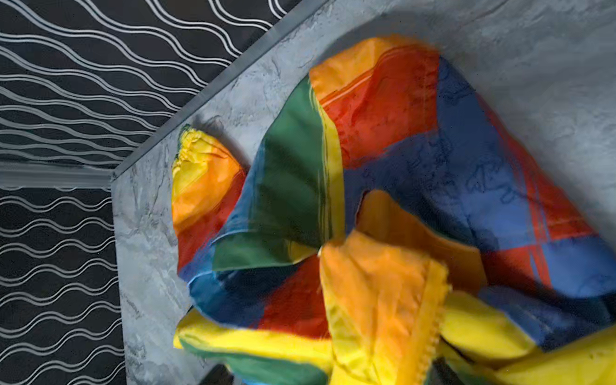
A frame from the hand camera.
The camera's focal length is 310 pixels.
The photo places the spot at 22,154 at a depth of 0.59 metres.
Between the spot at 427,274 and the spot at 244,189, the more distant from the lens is the spot at 244,189.
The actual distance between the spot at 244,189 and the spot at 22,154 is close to 0.57 metres.
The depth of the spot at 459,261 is 0.16 metres.
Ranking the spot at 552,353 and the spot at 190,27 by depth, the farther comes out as the spot at 190,27.
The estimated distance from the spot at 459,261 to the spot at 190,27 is 0.35 metres.
